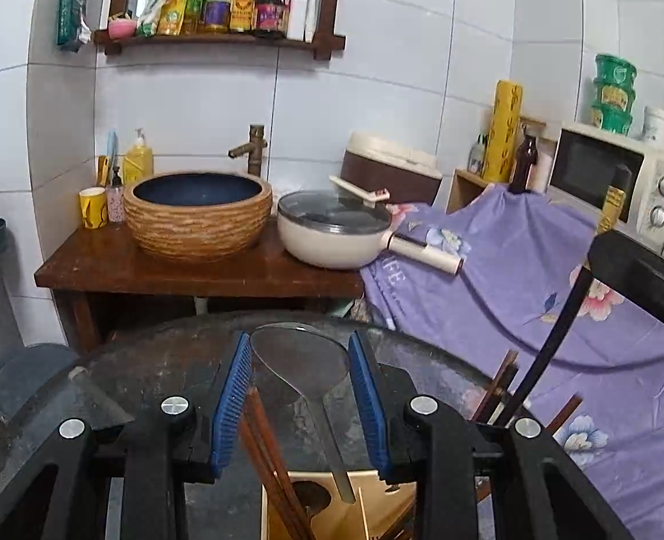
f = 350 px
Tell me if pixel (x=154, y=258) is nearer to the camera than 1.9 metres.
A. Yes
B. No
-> A
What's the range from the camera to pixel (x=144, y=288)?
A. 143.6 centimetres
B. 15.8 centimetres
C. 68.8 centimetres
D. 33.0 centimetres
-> C
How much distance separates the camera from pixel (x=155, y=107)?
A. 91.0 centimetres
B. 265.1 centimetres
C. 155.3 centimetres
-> A
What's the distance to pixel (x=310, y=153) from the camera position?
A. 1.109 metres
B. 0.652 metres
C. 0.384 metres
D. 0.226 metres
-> A
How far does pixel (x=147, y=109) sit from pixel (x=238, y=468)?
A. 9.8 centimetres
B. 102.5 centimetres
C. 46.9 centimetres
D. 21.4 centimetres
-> B
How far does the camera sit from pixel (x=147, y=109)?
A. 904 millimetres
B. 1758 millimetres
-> A
